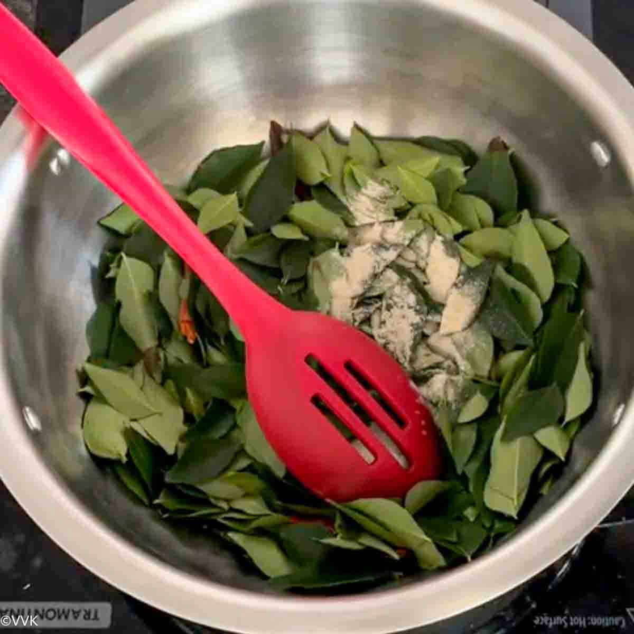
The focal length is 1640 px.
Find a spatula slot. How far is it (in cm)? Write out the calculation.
Pixel: (357, 412)
Edges: (307, 357), (407, 467)
Span in the image = √((407 − 307)² + (467 − 357)²) = 149 px
Real span ≈ 5.9 cm
Depth = focal length × real span / span in the image = 1640 × 5.9 / 149 = 64.9 cm
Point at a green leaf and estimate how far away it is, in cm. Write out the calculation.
Pixel: (336, 573)
Edges: (270, 582), (391, 570)
Span in the image = √((391 − 270)² + (582 − 570)²) = 122 px
Real span ≈ 4.4 cm
Depth = focal length × real span / span in the image = 1640 × 4.4 / 122 = 59.1 cm
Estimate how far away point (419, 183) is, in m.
0.675
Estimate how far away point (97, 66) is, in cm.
64.6
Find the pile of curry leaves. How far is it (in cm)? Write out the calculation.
Pixel: (273, 244)
Edges: (83, 370), (586, 351)
Span in the image = √((586 − 83)² + (370 − 351)²) = 503 px
Real span ≈ 19.9 cm
Depth = focal length × real span / span in the image = 1640 × 19.9 / 503 = 64.9 cm
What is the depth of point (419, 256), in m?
0.670
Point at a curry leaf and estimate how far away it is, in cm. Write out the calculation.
Pixel: (136, 301)
Edges: (130, 257), (143, 351)
Span in the image = √((143 − 130)² + (351 − 257)²) = 95 px
Real span ≈ 3.8 cm
Depth = focal length × real span / span in the image = 1640 × 3.8 / 95 = 65.6 cm
